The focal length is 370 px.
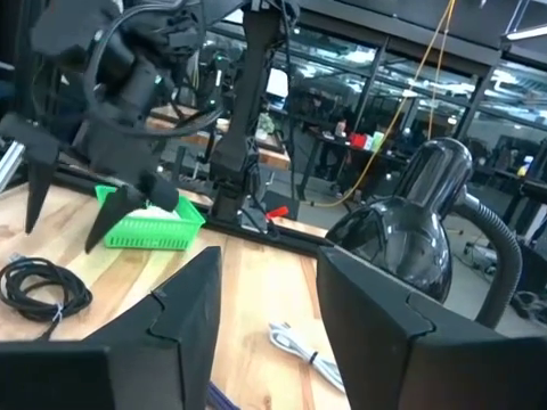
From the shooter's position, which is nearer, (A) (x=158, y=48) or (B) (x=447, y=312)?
(B) (x=447, y=312)

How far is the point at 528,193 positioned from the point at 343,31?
256.6 cm

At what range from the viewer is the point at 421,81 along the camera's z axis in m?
4.42

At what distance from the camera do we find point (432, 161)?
0.38m

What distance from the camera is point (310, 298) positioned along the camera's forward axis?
55.9cm

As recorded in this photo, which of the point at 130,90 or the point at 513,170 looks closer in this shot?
the point at 130,90

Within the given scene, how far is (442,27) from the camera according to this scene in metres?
4.25

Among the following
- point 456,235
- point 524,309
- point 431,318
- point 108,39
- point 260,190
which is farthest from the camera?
point 456,235

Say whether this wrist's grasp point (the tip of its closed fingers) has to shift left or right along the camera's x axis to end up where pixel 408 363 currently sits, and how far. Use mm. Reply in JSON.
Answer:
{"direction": "right", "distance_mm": 21}

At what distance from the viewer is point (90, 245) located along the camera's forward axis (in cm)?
37.5

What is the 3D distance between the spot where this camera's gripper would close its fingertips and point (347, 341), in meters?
0.03

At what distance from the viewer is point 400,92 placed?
14.651 feet

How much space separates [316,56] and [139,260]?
4.42m

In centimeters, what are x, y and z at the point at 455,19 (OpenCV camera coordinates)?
(199.8, -204.9, 424.5)

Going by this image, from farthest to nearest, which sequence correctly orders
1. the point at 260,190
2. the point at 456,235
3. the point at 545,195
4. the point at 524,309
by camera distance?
the point at 456,235 → the point at 545,195 → the point at 524,309 → the point at 260,190

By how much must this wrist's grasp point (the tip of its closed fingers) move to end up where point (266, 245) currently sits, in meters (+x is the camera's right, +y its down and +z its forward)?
(-0.016, 0.058, 0.588)

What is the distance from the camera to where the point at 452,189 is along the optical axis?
37.5 centimetres

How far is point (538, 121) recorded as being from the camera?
449.5 centimetres

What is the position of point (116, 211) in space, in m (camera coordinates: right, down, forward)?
(-0.167, 0.007, 0.380)

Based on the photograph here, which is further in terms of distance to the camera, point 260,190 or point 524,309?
point 524,309

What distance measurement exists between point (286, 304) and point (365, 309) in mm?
464

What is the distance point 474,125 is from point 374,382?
514.2 cm

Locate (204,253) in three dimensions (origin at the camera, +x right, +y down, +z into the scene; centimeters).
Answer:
(-1.9, 1.3, 9.9)

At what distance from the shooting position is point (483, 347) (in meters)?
0.04

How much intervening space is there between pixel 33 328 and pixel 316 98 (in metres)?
4.50

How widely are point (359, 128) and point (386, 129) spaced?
1.043ft

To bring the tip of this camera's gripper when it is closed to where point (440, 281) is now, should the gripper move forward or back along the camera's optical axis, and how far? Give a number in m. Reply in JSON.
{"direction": "forward", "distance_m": 0.237}
